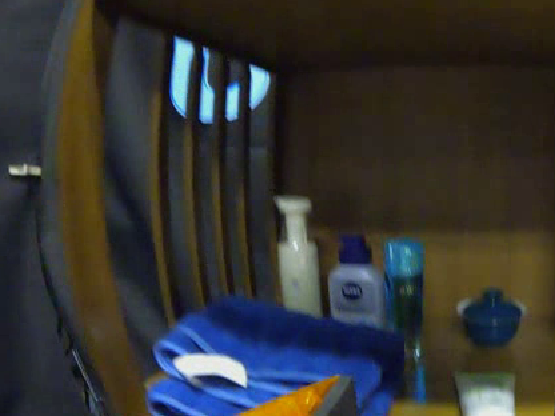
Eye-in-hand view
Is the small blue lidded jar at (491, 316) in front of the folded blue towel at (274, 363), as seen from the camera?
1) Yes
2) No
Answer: 2
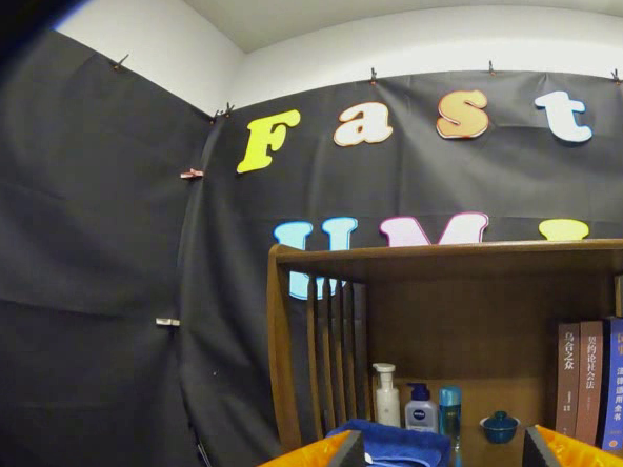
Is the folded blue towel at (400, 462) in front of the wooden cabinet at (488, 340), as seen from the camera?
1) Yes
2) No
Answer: 1
